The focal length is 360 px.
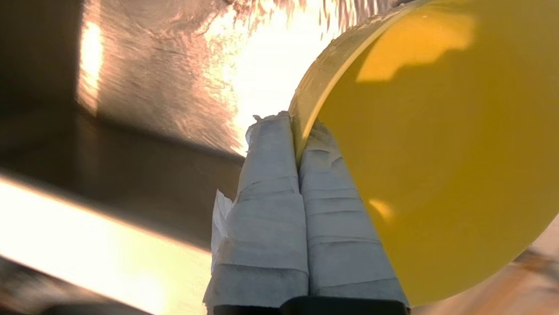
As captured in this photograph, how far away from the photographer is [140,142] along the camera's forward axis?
1.675 feet

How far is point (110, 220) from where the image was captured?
1.193ft

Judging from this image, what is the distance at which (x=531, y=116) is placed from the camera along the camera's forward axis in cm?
16.9

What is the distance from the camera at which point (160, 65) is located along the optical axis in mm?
516

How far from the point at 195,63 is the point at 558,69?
440mm

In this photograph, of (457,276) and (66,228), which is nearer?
(457,276)

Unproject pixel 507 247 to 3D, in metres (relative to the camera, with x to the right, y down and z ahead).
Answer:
(0.107, 0.042, 0.175)

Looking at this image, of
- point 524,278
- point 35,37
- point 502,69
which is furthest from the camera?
point 35,37

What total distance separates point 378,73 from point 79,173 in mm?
382

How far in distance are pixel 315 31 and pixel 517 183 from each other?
0.35 metres

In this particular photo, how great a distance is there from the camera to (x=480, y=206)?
0.614 ft

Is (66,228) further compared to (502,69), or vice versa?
(66,228)

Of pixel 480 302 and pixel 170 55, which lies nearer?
pixel 480 302

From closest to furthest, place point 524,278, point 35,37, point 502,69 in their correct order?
point 502,69 → point 524,278 → point 35,37

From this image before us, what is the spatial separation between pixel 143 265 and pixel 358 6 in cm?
39.8

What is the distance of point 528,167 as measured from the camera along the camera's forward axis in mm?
175

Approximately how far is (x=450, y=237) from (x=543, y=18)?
106 mm

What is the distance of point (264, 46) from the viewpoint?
48.6cm

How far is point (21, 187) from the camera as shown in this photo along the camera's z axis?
0.37 metres

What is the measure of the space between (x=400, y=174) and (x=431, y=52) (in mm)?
66

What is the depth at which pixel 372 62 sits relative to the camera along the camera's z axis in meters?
0.17

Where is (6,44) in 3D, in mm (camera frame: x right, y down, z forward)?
(-337, -139, 412)

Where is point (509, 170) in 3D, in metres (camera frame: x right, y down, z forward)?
(0.112, 0.006, 0.181)
